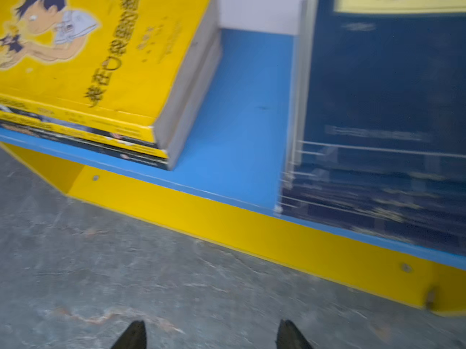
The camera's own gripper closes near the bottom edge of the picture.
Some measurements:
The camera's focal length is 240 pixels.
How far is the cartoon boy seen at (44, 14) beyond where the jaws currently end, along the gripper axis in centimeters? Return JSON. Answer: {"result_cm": 19.1}
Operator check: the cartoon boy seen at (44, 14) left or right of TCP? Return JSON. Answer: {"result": "left"}
